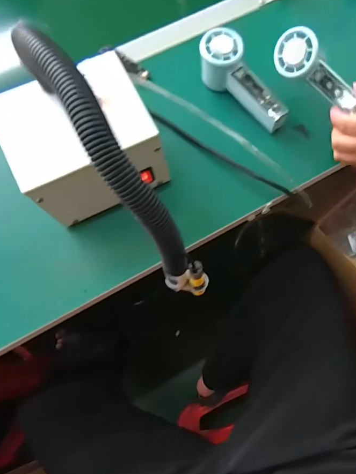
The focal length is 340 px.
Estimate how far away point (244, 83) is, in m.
0.453
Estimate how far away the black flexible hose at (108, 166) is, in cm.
33.8
